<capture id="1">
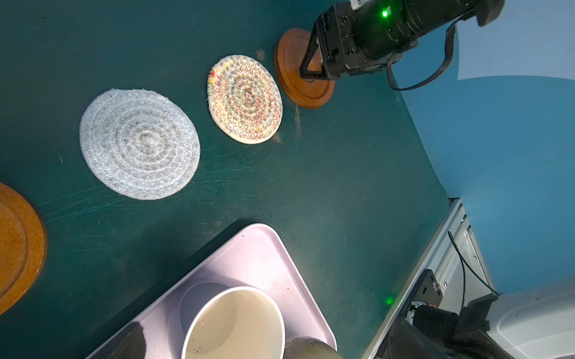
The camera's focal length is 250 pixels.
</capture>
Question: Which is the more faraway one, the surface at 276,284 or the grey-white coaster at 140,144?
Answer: The surface at 276,284

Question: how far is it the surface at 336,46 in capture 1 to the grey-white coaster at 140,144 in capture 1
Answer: 23.1 cm

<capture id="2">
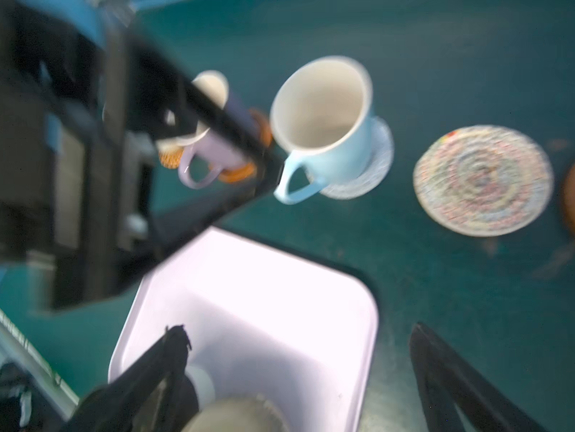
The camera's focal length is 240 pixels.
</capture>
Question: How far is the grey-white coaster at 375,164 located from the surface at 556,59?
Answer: 20.0 cm

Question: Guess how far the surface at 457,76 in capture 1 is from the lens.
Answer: 48.2 cm

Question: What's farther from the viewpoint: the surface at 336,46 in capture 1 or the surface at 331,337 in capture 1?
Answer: The surface at 331,337 in capture 1

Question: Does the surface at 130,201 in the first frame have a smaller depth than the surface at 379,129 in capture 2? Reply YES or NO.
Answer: YES

